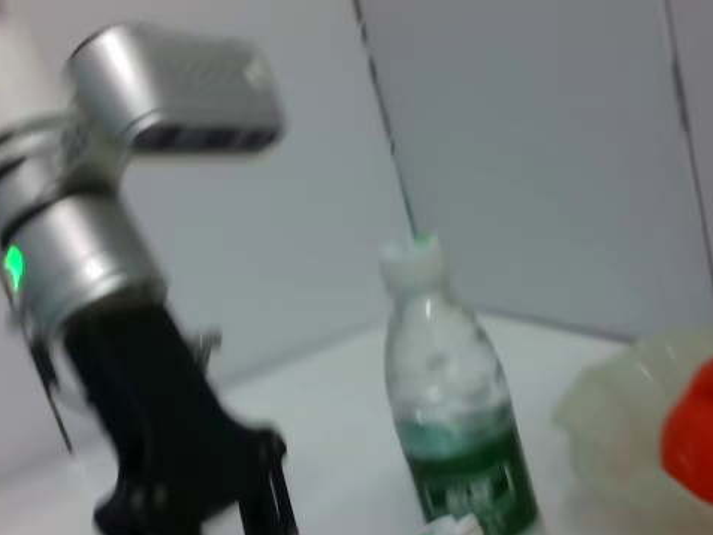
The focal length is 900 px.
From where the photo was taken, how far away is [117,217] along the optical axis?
0.412 metres

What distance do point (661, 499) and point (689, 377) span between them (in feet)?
0.486

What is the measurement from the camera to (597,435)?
498 millimetres

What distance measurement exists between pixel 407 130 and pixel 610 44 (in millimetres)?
312

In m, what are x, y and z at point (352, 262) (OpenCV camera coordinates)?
(-0.005, -0.006, 0.955)

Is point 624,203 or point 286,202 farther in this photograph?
point 286,202

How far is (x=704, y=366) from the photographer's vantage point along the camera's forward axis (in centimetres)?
47.3

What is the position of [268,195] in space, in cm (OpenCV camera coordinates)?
(-8.8, -7.3, 91.1)

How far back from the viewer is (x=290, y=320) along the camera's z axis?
36.91 inches

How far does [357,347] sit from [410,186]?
0.590ft

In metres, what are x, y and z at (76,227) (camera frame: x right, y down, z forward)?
(-0.120, -0.017, 0.396)

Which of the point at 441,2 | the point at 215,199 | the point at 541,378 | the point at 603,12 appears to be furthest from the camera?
the point at 215,199

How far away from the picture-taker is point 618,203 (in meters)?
0.684

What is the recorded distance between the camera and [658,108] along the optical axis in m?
0.616

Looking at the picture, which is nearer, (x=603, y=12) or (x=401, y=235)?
(x=603, y=12)

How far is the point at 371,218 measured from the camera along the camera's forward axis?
3.141ft

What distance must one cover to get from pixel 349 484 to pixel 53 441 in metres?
0.366

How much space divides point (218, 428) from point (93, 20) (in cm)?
55.3

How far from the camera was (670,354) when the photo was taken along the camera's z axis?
21.68 inches

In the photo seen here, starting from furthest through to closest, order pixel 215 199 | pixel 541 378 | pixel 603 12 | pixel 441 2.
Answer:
pixel 215 199, pixel 441 2, pixel 541 378, pixel 603 12

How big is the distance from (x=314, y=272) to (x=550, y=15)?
1.233ft

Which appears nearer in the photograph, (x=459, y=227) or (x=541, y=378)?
(x=541, y=378)

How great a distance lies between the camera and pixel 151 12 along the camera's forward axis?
84.6cm
